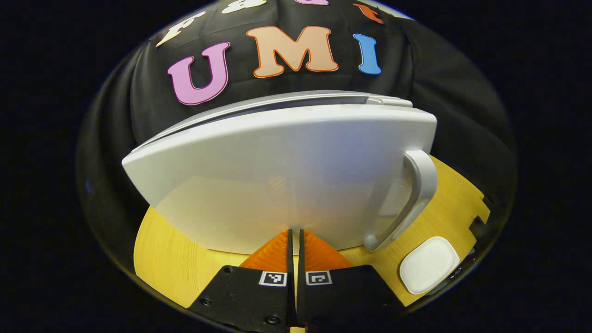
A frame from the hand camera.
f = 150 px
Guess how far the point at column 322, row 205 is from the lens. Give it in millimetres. 118 millimetres
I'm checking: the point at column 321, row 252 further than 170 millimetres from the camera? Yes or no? no
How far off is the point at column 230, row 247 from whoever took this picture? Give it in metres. 0.184 metres
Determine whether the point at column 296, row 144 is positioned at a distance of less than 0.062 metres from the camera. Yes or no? no
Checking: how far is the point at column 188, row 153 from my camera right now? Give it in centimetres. 7.9 centimetres
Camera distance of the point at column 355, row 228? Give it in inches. 6.0 inches
